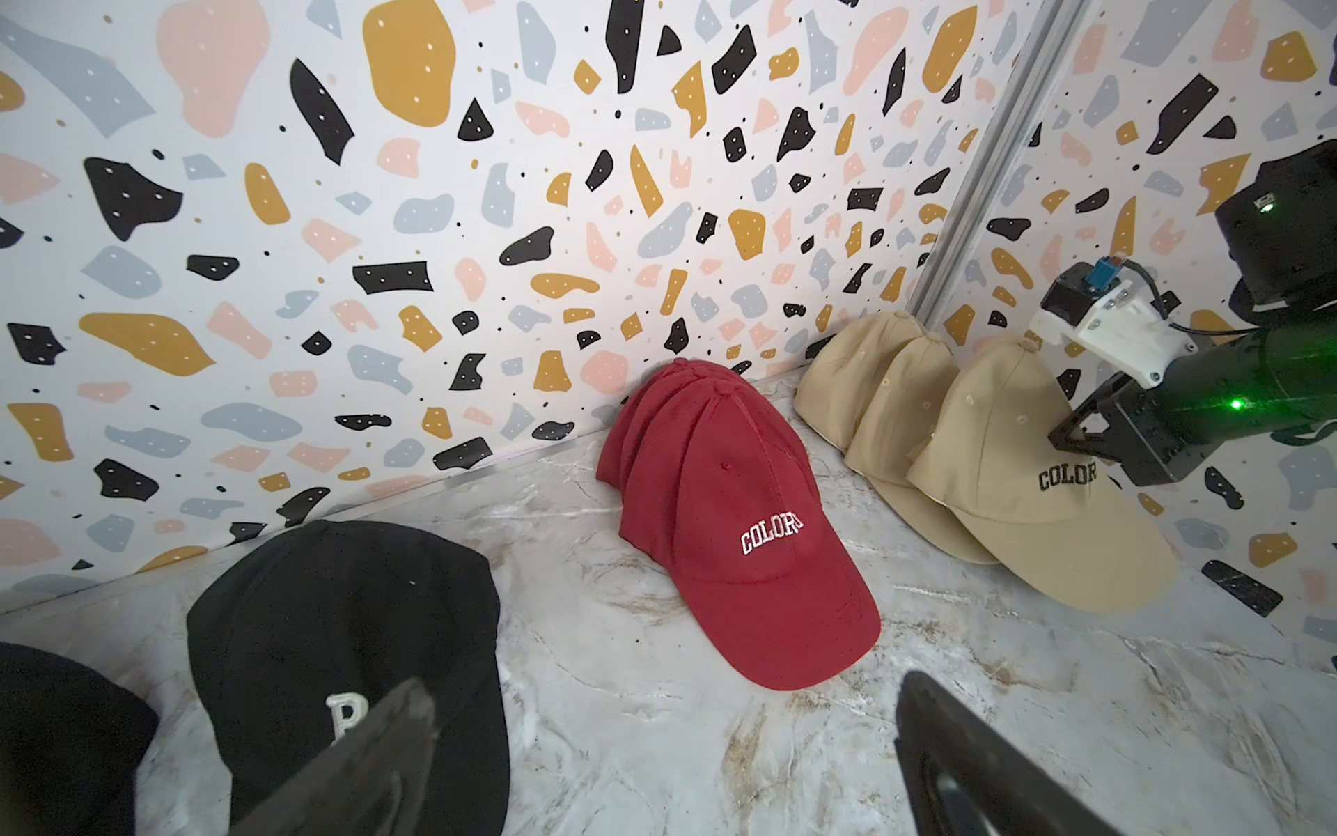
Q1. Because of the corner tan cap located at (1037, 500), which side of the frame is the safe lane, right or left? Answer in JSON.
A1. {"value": "left"}

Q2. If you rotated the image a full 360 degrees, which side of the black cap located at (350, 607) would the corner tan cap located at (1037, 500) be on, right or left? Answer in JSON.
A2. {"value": "right"}

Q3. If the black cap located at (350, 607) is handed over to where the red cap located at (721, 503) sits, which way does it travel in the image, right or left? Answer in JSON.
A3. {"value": "right"}

